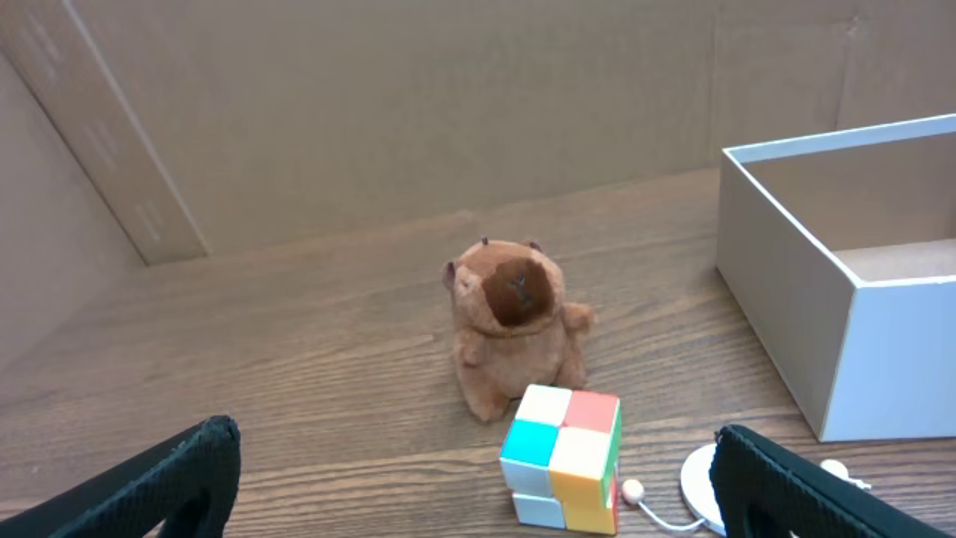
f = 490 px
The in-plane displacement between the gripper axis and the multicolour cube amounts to 0.040 m right and 0.103 m down.
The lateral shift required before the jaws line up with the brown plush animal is 0.023 m right.
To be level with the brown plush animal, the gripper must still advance 0.165 m.
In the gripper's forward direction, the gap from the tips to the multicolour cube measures 0.100 m.
